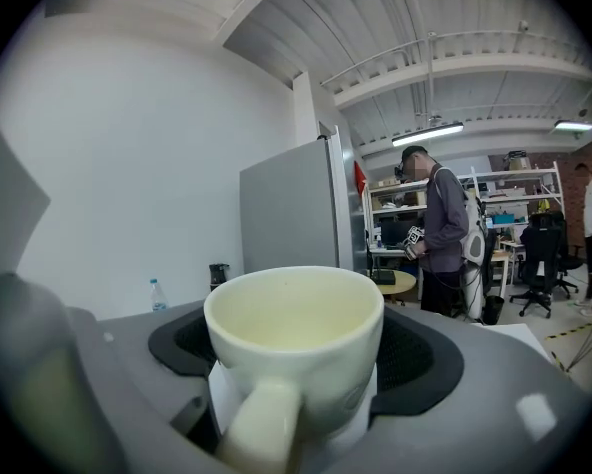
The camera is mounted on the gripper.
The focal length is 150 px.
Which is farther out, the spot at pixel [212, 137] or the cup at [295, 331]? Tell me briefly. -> The spot at pixel [212, 137], by depth.
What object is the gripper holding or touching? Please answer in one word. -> Cup
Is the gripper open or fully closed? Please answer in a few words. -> Open, around an object
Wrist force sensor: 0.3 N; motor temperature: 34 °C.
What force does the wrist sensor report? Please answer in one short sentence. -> The wrist sensor reports a force of 0.3 N.
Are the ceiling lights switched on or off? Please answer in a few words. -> Switched on
